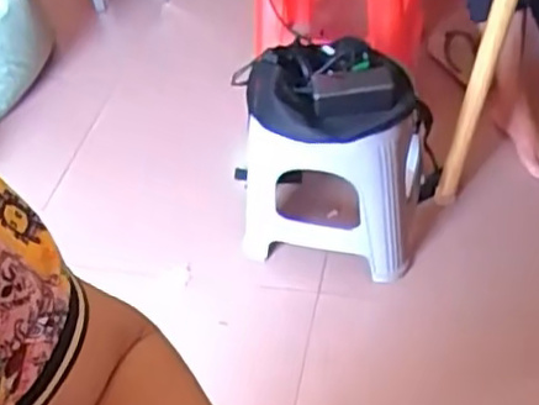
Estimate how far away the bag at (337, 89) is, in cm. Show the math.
Endpoints: (246, 98), (414, 86)
Actual size ≈ 27.9 cm
Apparent size = sqrt((414 - 246)^2 + (98 - 86)^2) = 168 px
Focal length ≈ 740 px
Distance = focal length * actual size / apparent size = 740 * 27.9 / 168 = 122.9 cm
